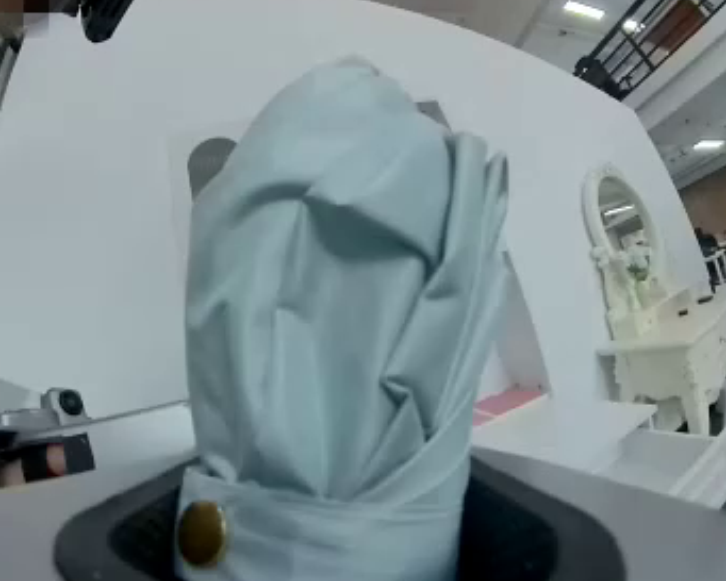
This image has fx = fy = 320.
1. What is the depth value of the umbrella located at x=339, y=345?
Around 7.5 cm.
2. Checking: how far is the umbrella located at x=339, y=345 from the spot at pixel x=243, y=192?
Around 4.5 cm.
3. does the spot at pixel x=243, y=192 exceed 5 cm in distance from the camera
Yes.
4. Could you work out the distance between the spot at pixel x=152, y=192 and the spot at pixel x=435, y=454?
Around 113.3 cm.
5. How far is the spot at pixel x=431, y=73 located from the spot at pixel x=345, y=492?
Around 181.9 cm.
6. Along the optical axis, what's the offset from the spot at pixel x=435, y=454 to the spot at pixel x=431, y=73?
Around 136.4 cm.
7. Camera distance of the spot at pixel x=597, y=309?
Around 134.7 cm.
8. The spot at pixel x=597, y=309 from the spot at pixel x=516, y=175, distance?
Around 73.0 cm.
